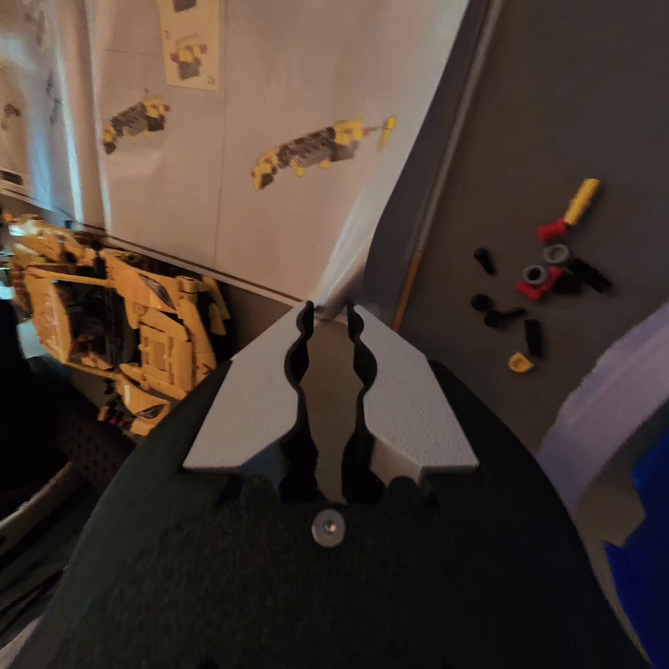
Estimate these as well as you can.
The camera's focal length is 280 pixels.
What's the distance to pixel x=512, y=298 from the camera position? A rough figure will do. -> 5 inches
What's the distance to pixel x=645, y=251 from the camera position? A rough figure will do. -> 4 inches
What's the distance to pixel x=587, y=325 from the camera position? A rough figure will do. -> 5 inches
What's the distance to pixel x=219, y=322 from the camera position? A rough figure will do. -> 8 inches
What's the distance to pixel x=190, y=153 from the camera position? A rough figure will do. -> 7 inches
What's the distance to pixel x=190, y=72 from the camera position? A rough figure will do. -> 7 inches
